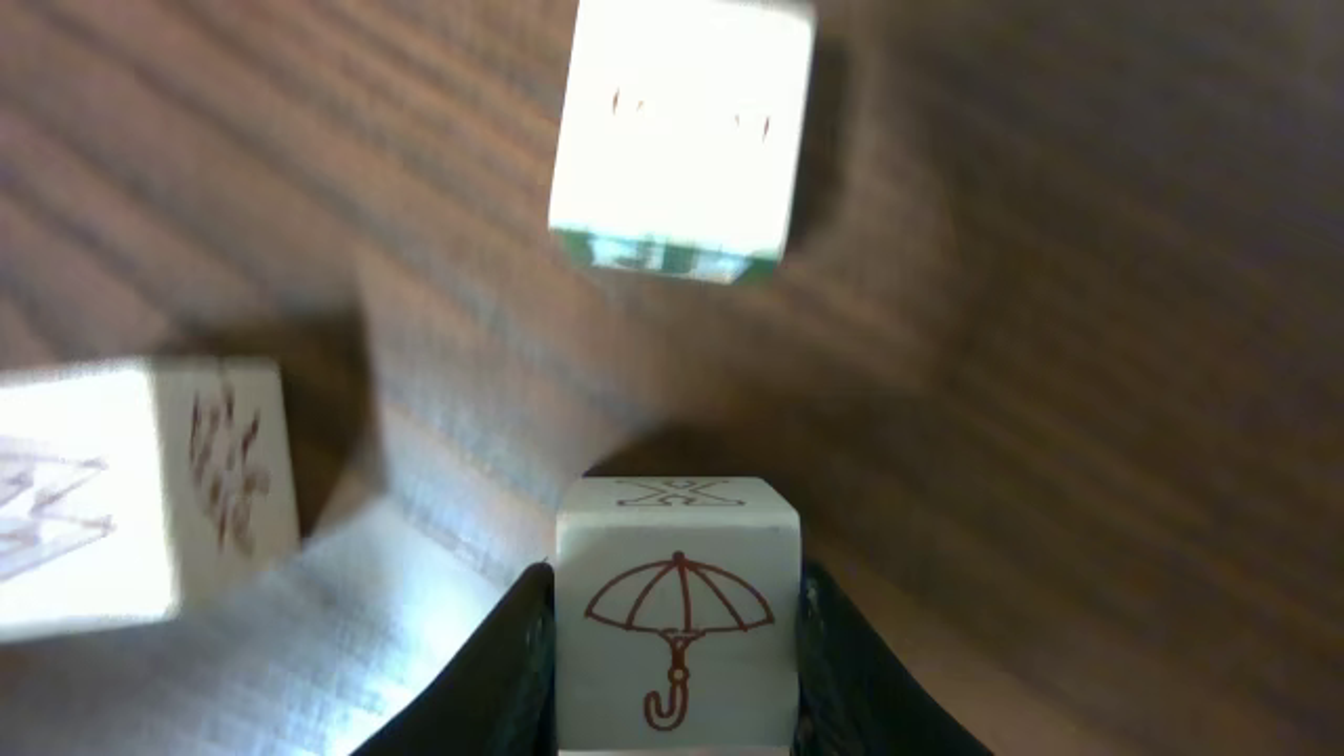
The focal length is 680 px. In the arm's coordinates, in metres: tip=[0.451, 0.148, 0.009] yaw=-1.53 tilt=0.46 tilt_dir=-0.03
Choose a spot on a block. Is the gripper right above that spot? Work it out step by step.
Block: pixel (148, 479)
Where the gripper would land: (664, 625)
Offset right in the picture ≈ -0.062 m
Offset up in the picture ≈ 0.022 m
Picture right, in the arm's axes = (cos(yaw), sin(yaw)) = (cos(-1.53), sin(-1.53)) = (0.041, -0.999)
Picture up, in the arm's axes = (-sin(yaw), cos(yaw)) = (0.999, 0.041)
Move = offset right · picture right + offset up · picture up = -0.062 · (0.041, -0.999) + 0.022 · (0.999, 0.041) = (0.019, 0.063) m
Goal = tip + move = (0.451, 0.148) + (0.019, 0.063) = (0.470, 0.211) m
Length of the move = √(0.019² + 0.063²) = 0.066 m
Lined up (within 0.02 m)? 0.066 ≥ 0.02, so no
